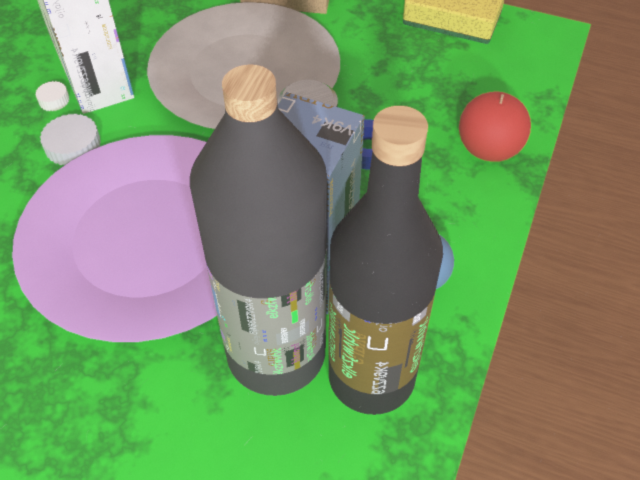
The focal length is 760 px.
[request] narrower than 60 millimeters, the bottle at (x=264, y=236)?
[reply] No.
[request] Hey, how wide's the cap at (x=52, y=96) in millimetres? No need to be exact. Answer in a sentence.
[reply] It's about 32 millimeters across.
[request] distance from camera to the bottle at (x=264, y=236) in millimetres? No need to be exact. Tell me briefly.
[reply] About 469 millimeters from the camera.
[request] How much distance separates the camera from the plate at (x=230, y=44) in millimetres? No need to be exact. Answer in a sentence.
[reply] The plate at (x=230, y=44) sits about 918 millimeters away.
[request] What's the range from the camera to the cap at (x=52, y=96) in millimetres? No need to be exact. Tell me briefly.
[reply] Around 851 millimeters.
